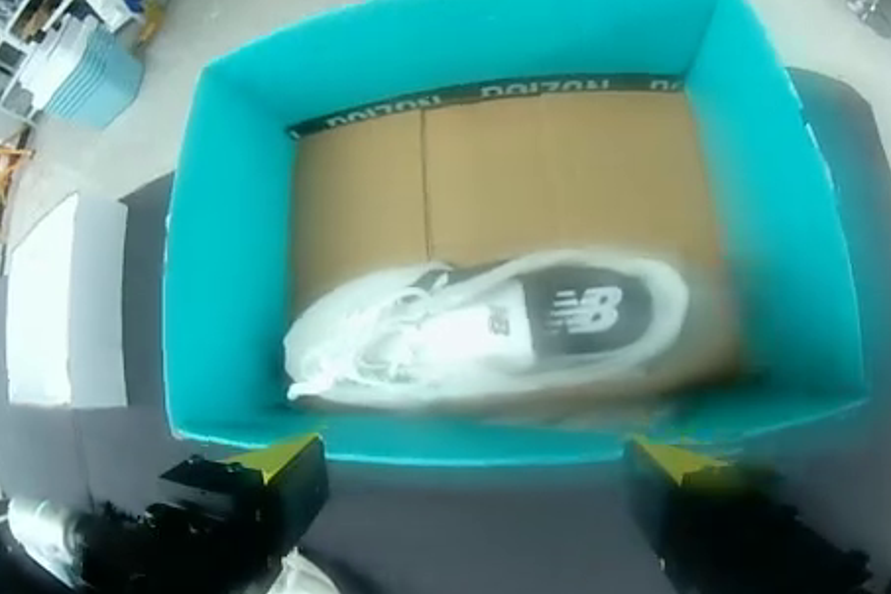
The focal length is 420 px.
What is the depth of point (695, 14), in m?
0.224
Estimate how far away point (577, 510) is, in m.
0.303
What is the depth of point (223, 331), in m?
0.268
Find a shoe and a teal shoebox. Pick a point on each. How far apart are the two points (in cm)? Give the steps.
Shoe: pixel (406, 337), depth ≈ 24.8 cm
Teal shoebox: pixel (681, 26), depth ≈ 24.0 cm
Offset across the image ≈ 30.2 cm
Depth offset = 24.8 - 24.0 = 0.8 cm
Straight-line distance = √(offset across the image² + depth offset²) = √(30.2² + 0.8²) = 30.2 cm
